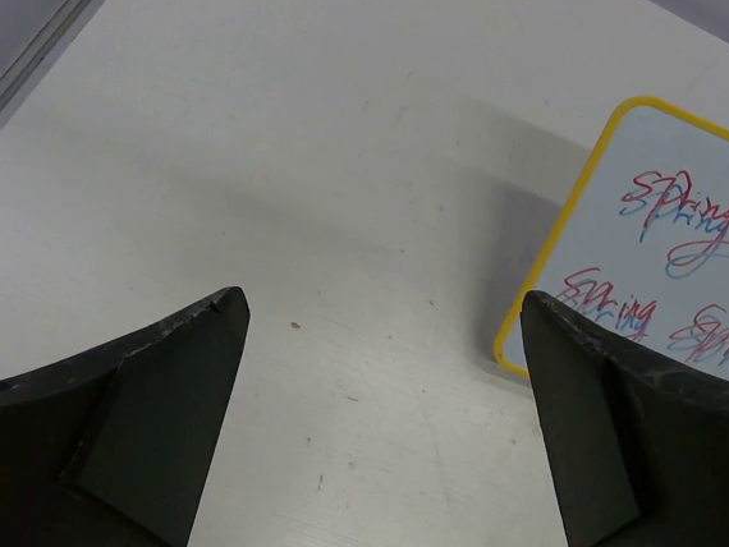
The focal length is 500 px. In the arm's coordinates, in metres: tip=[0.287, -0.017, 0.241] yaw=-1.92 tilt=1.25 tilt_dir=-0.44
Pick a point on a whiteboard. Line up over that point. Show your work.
Whiteboard: at (683, 243)
Going straight down, the gripper lands at: (305, 374)
Offset right in the picture ≈ 0.239 m
Offset up in the picture ≈ 0.084 m
Picture right, in the arm's axes = (cos(yaw), sin(yaw)) = (cos(-1.92), sin(-1.92)) = (-0.342, -0.940)
Picture up, in the arm's axes = (-sin(yaw), cos(yaw)) = (0.940, -0.342)
Move = offset right * picture right + offset up * picture up = 0.239 * (-0.342, -0.940) + 0.084 * (0.940, -0.342) = (-0.003, -0.253) m
New position = tip + move = (0.287, -0.017) + (-0.003, -0.253) = (0.284, -0.270) m
Distance to move = sqrt((-0.003)^2 + (-0.253)^2) = 0.253 m
Lined up before the move (within 0.02 m)? 0.253 >= 0.02, so no
